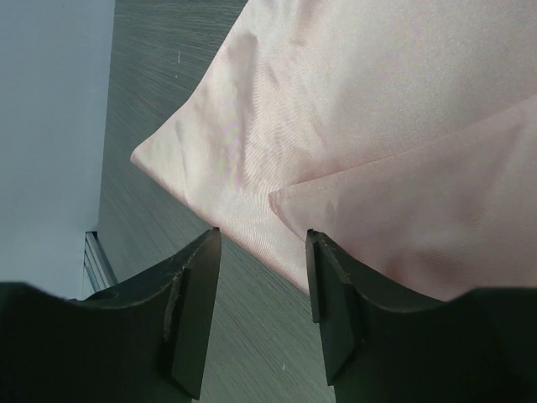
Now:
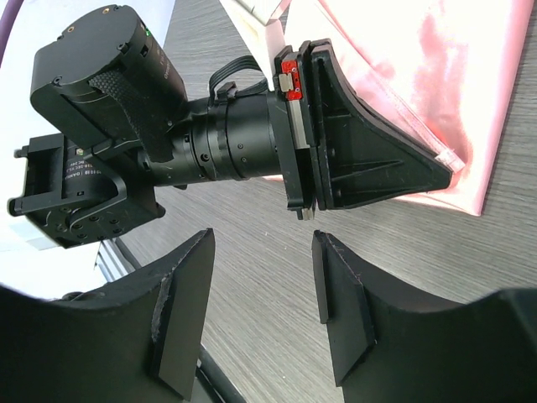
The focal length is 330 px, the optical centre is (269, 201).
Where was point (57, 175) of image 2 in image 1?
out of view
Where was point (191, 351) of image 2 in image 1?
on the gripper
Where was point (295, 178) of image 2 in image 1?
moved
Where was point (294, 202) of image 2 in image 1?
moved
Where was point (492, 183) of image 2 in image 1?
out of view
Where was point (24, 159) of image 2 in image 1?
out of view
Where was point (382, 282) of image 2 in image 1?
on the gripper
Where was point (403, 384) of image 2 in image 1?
on the gripper
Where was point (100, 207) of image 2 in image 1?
moved
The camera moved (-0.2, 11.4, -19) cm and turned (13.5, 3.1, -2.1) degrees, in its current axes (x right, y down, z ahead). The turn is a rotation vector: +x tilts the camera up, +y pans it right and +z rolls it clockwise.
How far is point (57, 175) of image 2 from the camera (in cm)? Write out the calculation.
Same point in image 1: out of view, so can't triangulate
Depth by eye ~ 21.9 cm
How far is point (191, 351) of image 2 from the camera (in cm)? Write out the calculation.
Same point in image 1: it moves with the camera, so can't triangulate
Depth by eye ~ 11.3 cm
